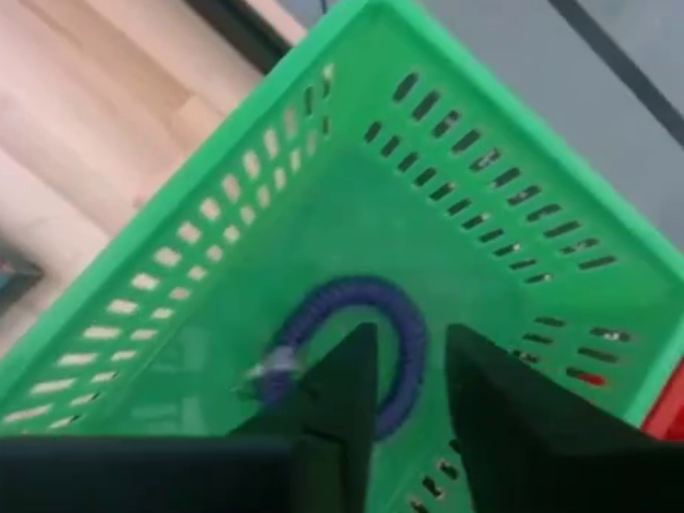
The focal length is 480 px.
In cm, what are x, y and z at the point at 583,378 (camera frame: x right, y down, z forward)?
(6.6, 3.3, 12.5)

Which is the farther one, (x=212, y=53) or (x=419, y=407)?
(x=212, y=53)

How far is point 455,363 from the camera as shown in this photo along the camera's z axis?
0.339ft

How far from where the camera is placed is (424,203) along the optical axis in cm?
15.8

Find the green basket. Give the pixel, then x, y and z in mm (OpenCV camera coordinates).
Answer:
[525, 257], at (59, 0, 147)

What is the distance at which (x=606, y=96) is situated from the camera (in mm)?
1252

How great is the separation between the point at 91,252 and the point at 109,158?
0.178ft

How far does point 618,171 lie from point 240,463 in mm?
1436

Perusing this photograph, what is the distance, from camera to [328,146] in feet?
0.50

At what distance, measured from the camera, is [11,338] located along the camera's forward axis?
26.3 centimetres

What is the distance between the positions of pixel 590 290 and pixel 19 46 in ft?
1.04

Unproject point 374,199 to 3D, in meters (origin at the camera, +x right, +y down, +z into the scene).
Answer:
(0.011, -0.019, 0.156)

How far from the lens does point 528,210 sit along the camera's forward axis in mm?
128

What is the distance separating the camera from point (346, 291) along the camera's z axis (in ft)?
0.49

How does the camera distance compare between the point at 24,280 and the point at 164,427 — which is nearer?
the point at 164,427

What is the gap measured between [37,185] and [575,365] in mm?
282

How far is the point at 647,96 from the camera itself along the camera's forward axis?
1273 millimetres
